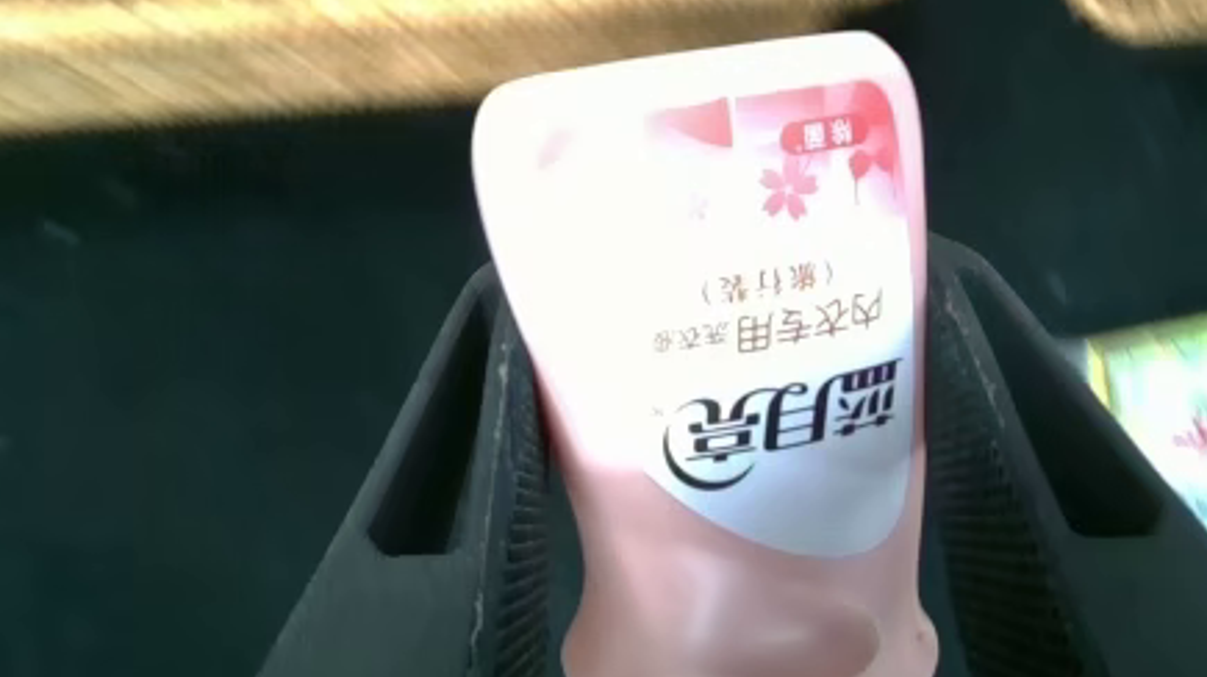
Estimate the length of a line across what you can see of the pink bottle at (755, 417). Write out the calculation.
Physical size ≈ 4.4 cm
Opposite edges: (554, 443), (923, 396)
Apparent size = sqrt((923 - 554)^2 + (443 - 396)^2) = 372 px
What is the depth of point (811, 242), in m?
0.097
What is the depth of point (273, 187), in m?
0.227
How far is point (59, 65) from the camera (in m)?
0.182
